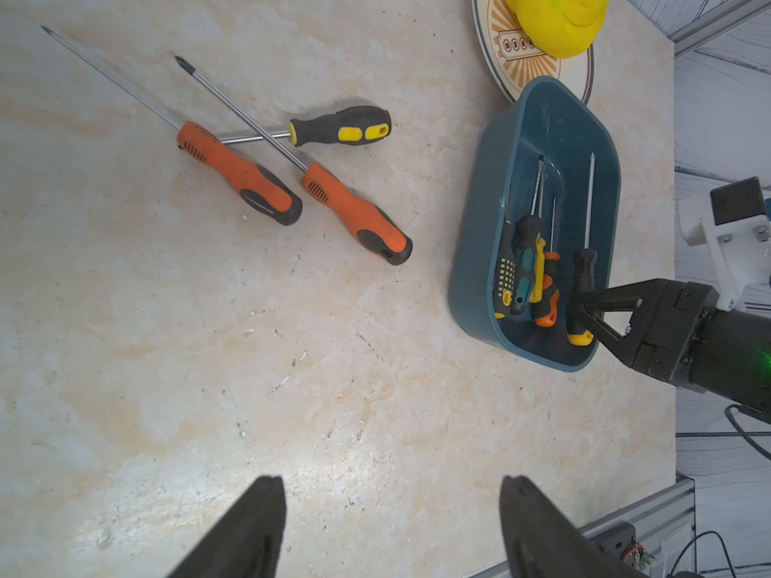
To line the gripper up with the black-and-yellow screwdriver @ (341, 126), it should move 3.0 cm to the left and 7.7 cm up.
The off-center distance of the black-handled screwdriver @ (583, 273) from the gripper centerline is 19.5 cm to the right.
To aim directly at the orange-handled screwdriver @ (237, 176), the end effector must shift, in its own camera frame, up.
The side-to-side move that centers the gripper on the orange-handled screwdriver @ (237, 176) is 9.3 cm to the left.
The axial distance from the jaws to the orange-handled screwdriver @ (237, 176) is 16.5 cm.
The fingertips would come level with the black-handled screwdriver @ (583, 273) after a forward move of 23.6 cm.
